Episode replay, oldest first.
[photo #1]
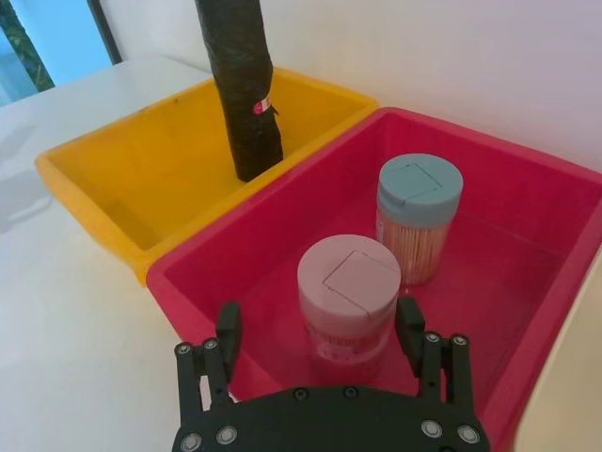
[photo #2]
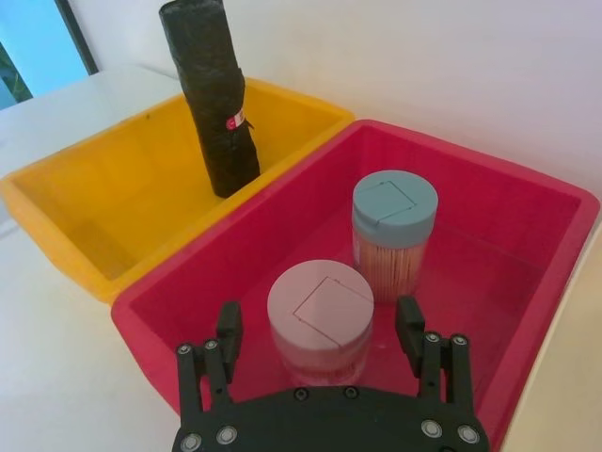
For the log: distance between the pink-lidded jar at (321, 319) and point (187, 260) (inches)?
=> 3.7 inches
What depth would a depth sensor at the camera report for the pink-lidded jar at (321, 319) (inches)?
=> 6.6 inches
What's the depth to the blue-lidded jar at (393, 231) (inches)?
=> 8.3 inches
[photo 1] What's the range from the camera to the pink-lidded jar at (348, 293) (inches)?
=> 6.8 inches
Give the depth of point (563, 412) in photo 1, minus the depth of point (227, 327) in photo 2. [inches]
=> 1.9 inches
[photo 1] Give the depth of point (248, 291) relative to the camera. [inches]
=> 10.7 inches
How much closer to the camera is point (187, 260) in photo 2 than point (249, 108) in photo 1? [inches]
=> 3.8 inches
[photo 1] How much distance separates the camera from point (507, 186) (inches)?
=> 10.8 inches
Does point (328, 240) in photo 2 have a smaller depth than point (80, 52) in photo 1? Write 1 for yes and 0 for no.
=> 1
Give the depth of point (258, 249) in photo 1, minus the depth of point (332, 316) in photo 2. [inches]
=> 3.7 inches
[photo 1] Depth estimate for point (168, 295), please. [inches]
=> 7.7 inches
